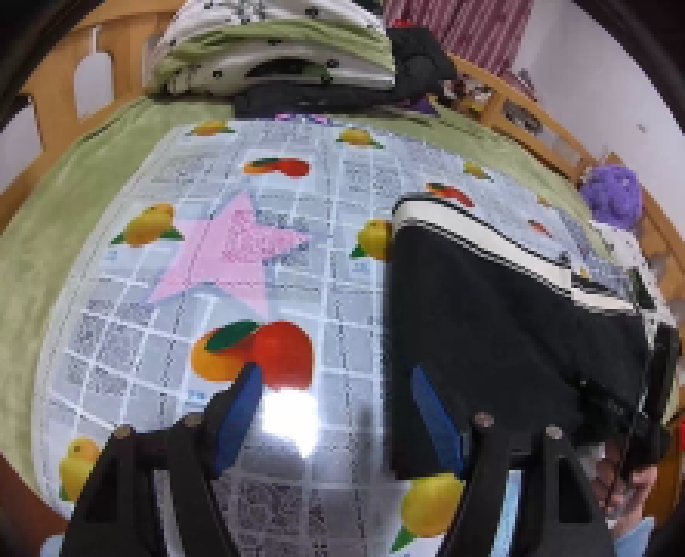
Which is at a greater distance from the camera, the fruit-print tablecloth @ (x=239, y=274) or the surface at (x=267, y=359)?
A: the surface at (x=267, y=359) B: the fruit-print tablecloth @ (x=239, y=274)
B
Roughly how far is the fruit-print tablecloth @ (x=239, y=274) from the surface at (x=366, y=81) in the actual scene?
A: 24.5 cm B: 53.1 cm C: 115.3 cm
B
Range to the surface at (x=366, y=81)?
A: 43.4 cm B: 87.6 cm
A
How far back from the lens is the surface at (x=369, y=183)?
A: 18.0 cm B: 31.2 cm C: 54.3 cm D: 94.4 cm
B
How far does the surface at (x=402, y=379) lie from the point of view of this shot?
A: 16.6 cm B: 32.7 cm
A
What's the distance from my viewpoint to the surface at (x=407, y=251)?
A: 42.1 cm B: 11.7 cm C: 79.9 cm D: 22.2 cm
D
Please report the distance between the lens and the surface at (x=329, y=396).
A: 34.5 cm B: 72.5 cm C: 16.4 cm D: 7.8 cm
C
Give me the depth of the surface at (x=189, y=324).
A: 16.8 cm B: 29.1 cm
A
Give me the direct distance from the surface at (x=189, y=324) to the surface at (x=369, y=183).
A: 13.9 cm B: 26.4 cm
B
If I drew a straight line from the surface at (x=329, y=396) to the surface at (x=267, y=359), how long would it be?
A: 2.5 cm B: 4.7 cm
B
